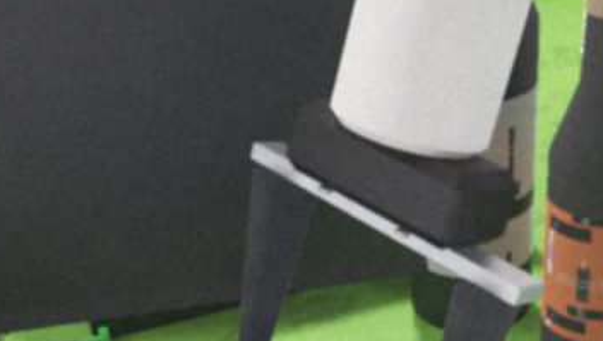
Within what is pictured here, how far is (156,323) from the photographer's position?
0.70m

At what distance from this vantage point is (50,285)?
540 millimetres

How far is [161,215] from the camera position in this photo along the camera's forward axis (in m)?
0.53

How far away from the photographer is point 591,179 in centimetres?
54.3
